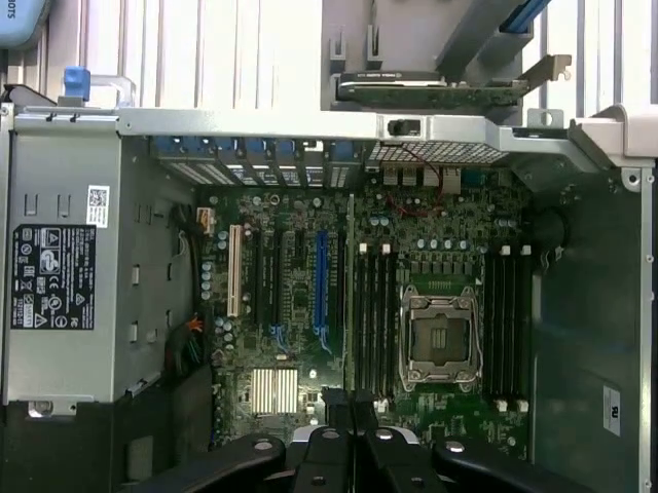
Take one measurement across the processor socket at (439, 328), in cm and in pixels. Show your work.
Physical span ≈ 8.3 cm
Edge pixels: (438, 296), (441, 382)
Span in pixels = √((441 − 438)² + (382 − 296)²) = 86 px
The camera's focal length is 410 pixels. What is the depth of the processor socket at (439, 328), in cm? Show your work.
Distance from the camera = focal length × physical span ÷ span in pixels = 410 × 8.3 ÷ 86 = 39.6 cm
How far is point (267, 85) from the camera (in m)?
0.414
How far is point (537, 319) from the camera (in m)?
0.391
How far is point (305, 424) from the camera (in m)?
0.387
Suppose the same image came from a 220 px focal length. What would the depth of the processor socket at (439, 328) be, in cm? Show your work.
Distance from the camera = focal length × physical span ÷ span in pixels = 220 × 8.3 ÷ 86 = 21.2 cm
